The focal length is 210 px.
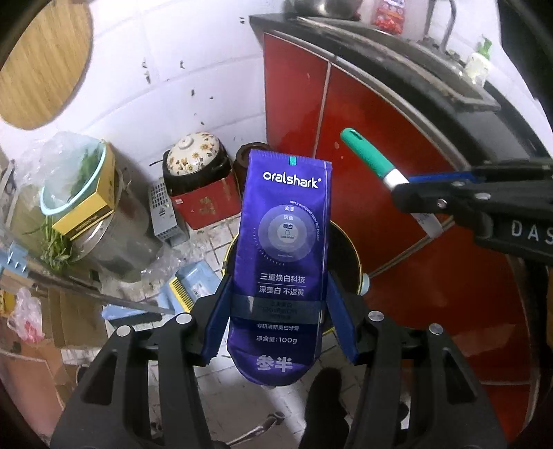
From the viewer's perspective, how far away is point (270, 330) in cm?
9.9

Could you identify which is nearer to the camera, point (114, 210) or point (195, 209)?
point (114, 210)

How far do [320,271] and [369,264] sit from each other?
54.2 centimetres

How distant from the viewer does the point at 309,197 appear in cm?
11.9

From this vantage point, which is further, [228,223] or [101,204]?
[228,223]

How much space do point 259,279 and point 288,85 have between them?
0.656 m

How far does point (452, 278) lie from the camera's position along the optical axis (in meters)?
0.285

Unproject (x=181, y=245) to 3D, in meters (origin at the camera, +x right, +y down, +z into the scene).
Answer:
(-0.437, 0.101, 0.902)

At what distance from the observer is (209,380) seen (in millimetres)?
643

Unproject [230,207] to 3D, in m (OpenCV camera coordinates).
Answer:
(-0.204, -0.071, 0.903)

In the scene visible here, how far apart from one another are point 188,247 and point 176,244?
2.46 inches

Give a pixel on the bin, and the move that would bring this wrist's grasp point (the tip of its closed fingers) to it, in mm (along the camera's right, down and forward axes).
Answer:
(347, 248), offset (133, 12, 252)

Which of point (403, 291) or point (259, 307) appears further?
point (403, 291)

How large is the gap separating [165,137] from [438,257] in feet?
3.209

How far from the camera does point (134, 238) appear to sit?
70.3 centimetres

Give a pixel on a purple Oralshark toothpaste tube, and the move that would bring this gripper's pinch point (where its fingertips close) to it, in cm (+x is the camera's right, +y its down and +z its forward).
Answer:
[282,248], offset (0.3, -2.2, -2.0)

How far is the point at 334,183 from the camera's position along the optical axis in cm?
59.4

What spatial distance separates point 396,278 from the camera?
0.469m

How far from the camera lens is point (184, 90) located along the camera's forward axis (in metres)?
0.614
